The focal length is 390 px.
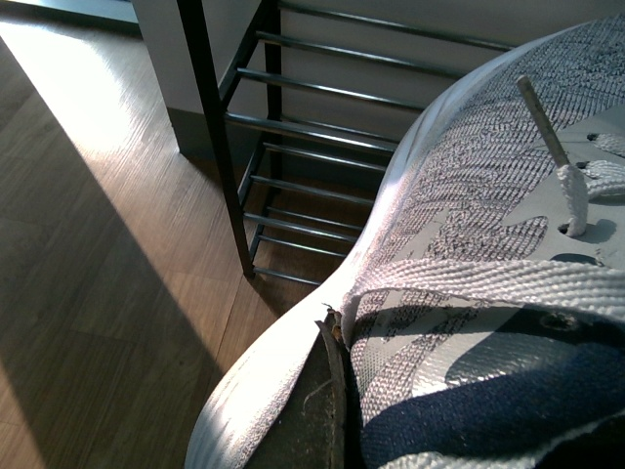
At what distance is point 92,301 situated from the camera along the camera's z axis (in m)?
0.65

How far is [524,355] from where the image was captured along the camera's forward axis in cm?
6.1

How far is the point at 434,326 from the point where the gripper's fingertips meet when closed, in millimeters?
32

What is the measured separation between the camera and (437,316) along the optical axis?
2.93 inches

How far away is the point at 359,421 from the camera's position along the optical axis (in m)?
0.07

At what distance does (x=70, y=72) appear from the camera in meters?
0.89

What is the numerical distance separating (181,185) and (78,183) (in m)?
0.20

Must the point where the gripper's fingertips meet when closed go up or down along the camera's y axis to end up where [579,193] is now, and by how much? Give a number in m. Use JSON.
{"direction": "up", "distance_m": 0.030}

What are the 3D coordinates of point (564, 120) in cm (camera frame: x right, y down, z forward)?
(6.7, -3.2, 10.2)

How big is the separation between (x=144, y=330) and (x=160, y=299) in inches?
2.20

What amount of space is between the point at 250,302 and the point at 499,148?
0.59 metres

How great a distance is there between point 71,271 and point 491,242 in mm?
744

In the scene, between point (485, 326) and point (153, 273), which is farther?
point (153, 273)

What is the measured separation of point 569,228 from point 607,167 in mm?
23

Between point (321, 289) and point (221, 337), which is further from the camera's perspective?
point (221, 337)

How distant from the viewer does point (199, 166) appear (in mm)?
791

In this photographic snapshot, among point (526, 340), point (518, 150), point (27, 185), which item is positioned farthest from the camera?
point (27, 185)

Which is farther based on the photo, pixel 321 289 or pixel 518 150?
pixel 321 289

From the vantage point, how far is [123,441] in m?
0.56

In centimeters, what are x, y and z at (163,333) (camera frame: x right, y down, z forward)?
(-24.0, 15.2, 62.7)

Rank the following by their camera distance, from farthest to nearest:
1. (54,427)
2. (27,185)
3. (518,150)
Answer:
(27,185) > (54,427) > (518,150)

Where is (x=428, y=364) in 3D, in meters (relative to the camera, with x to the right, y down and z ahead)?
(0.020, 0.022, 0.068)

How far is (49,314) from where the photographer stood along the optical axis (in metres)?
0.63

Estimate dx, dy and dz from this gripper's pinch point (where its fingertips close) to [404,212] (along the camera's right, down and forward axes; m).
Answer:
(0.017, -0.029, 0.005)

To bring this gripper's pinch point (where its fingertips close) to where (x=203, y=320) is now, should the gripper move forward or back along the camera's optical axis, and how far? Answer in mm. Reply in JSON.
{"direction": "forward", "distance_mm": 539}

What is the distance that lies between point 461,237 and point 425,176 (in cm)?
3.5

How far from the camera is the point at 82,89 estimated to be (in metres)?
0.87
